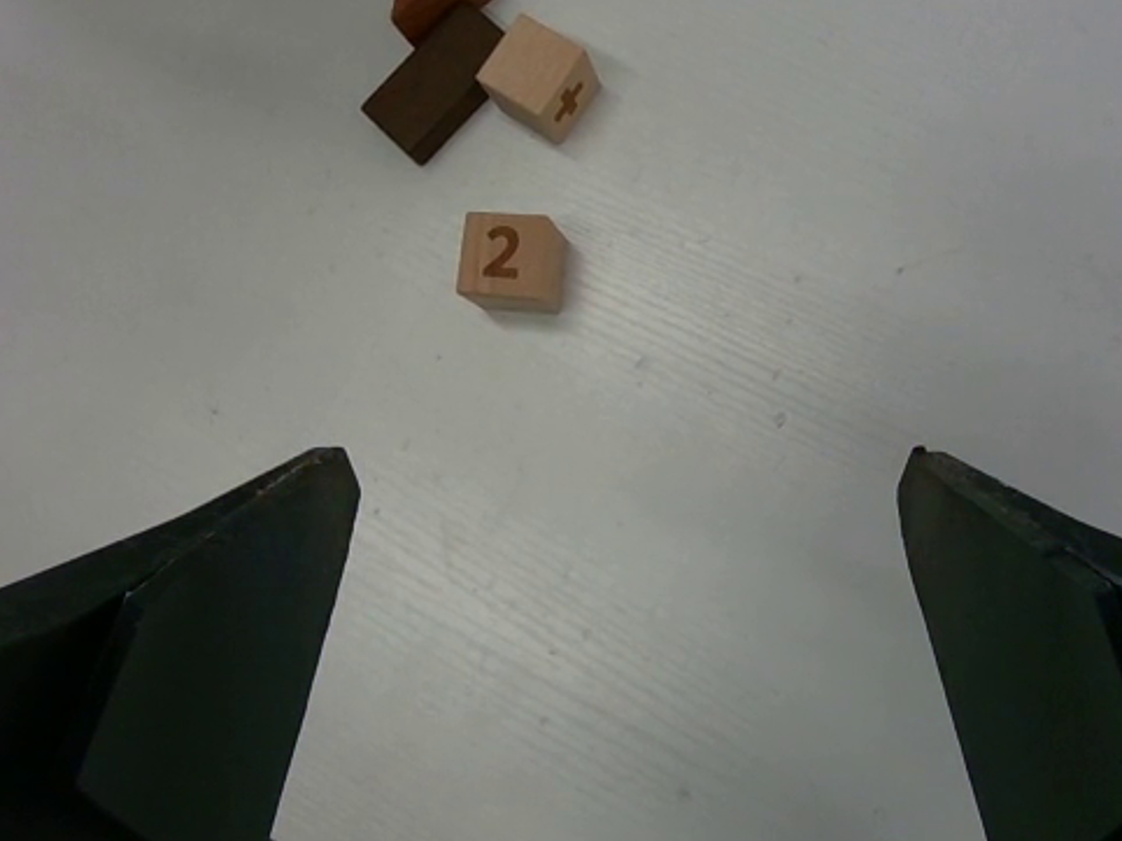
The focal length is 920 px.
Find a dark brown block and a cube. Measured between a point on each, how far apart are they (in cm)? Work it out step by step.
Dark brown block: pixel (429, 99), depth ≈ 34.6 cm
Cube: pixel (538, 75), depth ≈ 32.4 cm
Difference across the image ≈ 4.3 cm
Depth difference = 34.6 − 32.4 = 2.2 cm
Total distance = √(difference across the image² + depth difference²) = √(4.3² + 2.2²) = 4.8 cm
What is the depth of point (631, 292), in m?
0.338
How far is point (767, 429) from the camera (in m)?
0.323
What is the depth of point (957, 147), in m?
0.327
